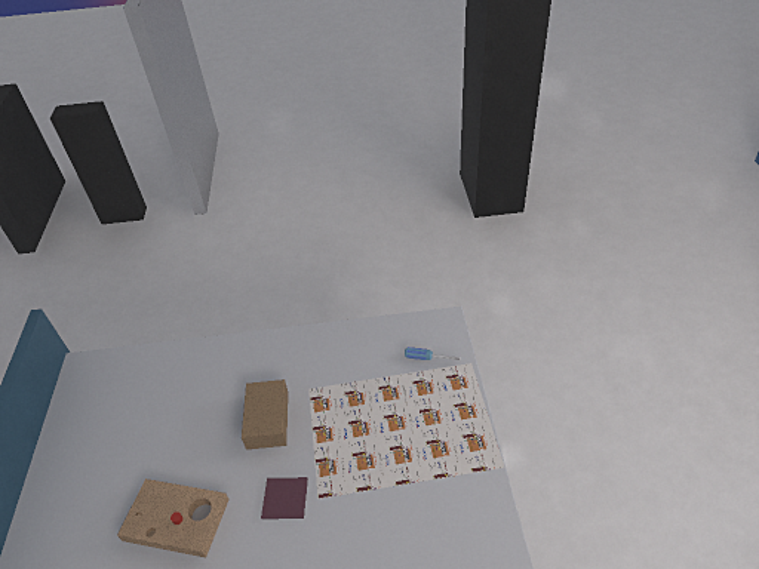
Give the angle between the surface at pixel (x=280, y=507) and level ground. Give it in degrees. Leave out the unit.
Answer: 0
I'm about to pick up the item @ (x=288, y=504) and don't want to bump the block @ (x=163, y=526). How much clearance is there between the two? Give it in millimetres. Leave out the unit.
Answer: 56
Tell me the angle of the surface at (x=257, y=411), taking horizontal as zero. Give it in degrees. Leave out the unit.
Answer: 0
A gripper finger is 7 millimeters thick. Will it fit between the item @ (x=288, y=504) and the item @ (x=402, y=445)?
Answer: yes
